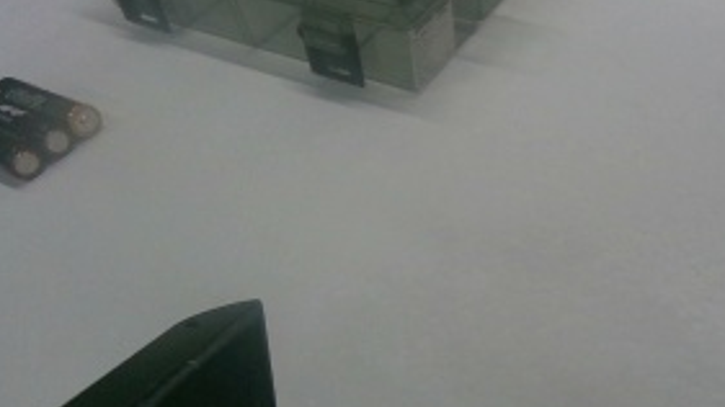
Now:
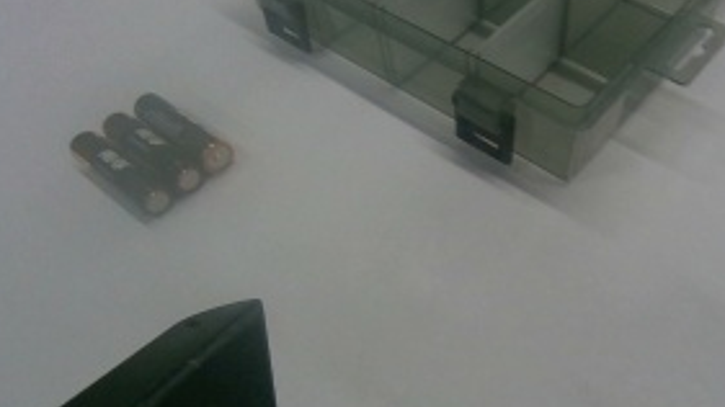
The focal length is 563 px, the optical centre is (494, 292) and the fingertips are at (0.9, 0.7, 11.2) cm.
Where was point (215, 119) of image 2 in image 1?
[79, 93]
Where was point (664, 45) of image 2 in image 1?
out of view
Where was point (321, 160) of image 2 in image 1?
[189, 114]
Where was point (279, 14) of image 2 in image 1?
out of view
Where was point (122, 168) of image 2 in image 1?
out of view
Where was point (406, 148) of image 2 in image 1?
[269, 92]
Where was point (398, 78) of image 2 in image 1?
[257, 40]
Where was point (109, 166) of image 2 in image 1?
out of view
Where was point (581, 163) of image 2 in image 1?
[427, 74]
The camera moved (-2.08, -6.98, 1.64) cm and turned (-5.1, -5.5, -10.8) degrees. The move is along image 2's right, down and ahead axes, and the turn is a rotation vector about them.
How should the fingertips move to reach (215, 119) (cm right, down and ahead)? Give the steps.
In image 1: (79, 93)
Lens distortion: small
With the camera's turn undone = (79, 93) rotated by (5.1, 5.5, 10.8) degrees = (189, -20)
Parallax in y = -20 - 119 = -139 px
Pixels from centre = -20 - 292 = -312 px
Depth = (focal length * move down - pixels from centre * move ahead) / parallax = (563 * (-6.98) - (-312) * 1.64) / (-139) = (-3929.74 - (-511.68)) / (-139) = -3418.06 / (-139) = 24.6 cm
Right of the camera: about -12.3 cm
Down from the camera: about -7.7 cm
From the fingertips = (right, down, depth) - fingertips = (-12.3, -7.7, 24.6) - (0.9, 0.7, 11.2) = (-13.2, -8.4, 13.4) cm
Is that point where the fingertips would close? no
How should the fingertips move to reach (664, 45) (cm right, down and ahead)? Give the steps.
In image 1: out of view, so can't triangulate
Depth by eye: about 21.5 cm
Right of the camera: about 6.5 cm
Down from the camera: about -9.6 cm
From the fingertips = (right, down, depth) - fingertips = (6.5, -9.6, 21.5) - (0.9, 0.7, 11.2) = (5.6, -10.3, 10.3) cm
Is that point where the fingertips would close? no
